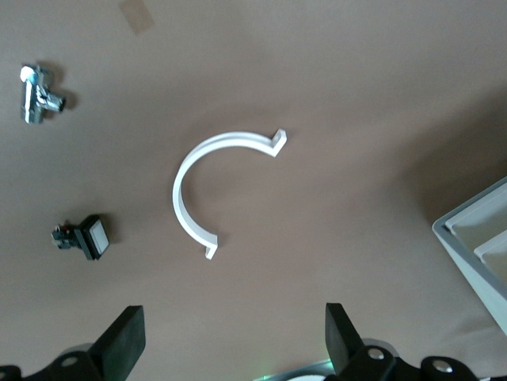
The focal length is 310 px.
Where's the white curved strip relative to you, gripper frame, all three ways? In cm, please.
0.6 right, 10.6 up and 20.2 forward
